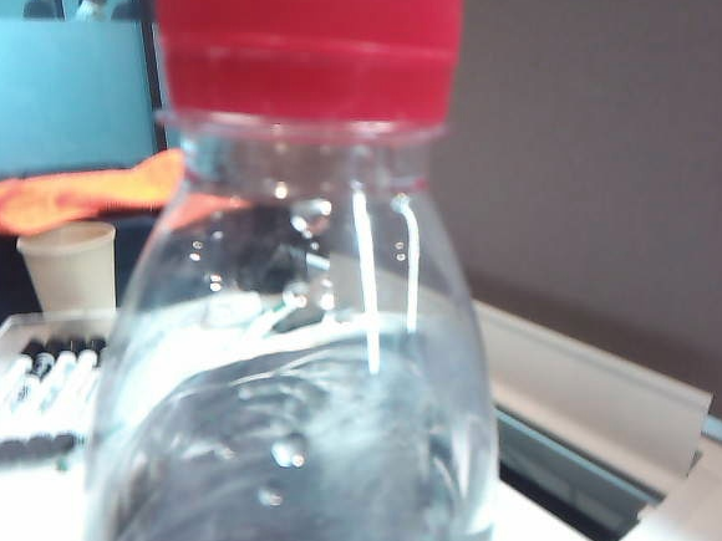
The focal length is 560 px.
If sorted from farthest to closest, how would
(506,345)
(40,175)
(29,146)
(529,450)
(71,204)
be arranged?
(29,146)
(40,175)
(71,204)
(506,345)
(529,450)

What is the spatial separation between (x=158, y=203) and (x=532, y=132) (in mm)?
370

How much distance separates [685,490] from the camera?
1.083 feet

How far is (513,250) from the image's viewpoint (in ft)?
1.482

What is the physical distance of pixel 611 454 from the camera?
36.3 cm

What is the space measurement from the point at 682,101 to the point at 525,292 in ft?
0.581

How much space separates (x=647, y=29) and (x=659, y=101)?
0.042 meters

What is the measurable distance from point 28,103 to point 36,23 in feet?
1.035

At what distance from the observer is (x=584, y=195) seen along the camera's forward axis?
0.392 meters

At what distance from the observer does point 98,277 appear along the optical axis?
483mm

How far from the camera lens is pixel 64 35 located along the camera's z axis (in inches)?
90.43

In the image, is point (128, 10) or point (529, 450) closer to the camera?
point (529, 450)

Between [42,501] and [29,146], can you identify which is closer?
[42,501]

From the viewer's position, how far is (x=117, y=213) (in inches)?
22.05

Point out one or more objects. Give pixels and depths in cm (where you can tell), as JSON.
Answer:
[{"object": "paper cup", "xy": [67, 265], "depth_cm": 46.3}, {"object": "bottle", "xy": [314, 347]}]

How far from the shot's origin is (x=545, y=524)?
30.5cm

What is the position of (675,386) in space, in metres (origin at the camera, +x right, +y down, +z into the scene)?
(0.188, 0.069, 0.341)

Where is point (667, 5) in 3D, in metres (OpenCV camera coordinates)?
(0.174, -0.150, 0.322)
